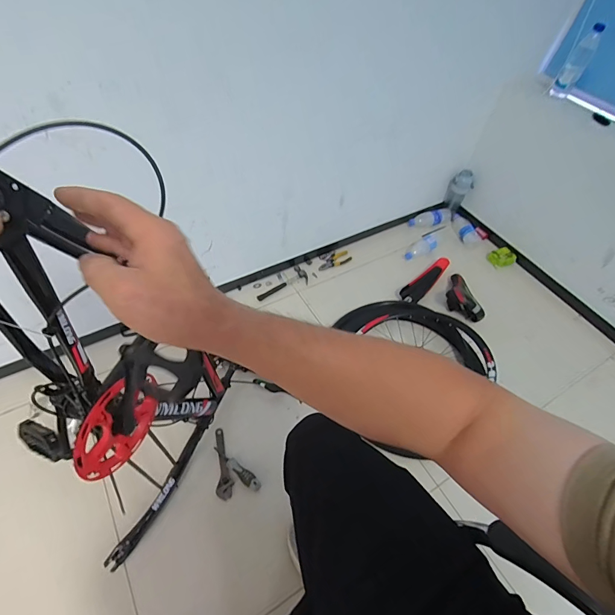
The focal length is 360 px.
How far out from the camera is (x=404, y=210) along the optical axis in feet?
5.259

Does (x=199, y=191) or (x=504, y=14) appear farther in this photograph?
(x=504, y=14)

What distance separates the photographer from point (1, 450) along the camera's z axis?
3.208 feet

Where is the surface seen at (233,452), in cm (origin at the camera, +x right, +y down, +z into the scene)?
(-21.9, 42.6, 107.5)

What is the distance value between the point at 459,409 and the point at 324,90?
1381 mm

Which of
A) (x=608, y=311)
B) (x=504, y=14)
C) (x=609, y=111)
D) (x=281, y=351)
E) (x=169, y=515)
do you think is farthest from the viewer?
(x=608, y=311)

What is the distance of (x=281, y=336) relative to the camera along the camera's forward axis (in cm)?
27.9

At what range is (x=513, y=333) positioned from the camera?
5.016 feet

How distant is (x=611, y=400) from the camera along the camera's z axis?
1302mm

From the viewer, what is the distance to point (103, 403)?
0.515 m

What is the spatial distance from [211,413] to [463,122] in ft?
4.577

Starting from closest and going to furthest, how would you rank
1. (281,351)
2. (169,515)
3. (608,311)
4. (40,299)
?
(281,351)
(40,299)
(169,515)
(608,311)

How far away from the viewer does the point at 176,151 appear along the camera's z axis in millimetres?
970

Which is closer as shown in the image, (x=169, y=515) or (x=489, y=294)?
(x=169, y=515)

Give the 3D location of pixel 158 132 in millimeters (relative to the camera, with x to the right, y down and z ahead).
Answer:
(-380, -446, 916)

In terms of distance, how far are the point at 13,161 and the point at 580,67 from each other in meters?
1.541

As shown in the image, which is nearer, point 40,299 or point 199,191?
point 40,299

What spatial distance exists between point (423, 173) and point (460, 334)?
0.680 m

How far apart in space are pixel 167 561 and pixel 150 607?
0.089 m

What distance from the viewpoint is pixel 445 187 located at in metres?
1.594

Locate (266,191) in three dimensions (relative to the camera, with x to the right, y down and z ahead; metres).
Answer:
(-0.139, -0.392, 1.219)

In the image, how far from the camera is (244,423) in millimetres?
1096

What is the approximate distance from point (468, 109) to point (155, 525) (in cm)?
171.1
